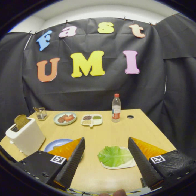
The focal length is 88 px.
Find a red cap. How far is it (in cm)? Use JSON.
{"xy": [116, 96], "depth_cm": 57.8}
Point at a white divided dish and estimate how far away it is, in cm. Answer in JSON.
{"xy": [92, 120], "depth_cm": 63.4}
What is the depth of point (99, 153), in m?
0.319
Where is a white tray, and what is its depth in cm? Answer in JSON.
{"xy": [129, 164], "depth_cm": 23.9}
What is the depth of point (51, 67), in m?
0.776
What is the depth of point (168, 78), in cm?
80.9
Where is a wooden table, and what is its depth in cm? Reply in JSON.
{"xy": [109, 130], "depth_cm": 52.8}
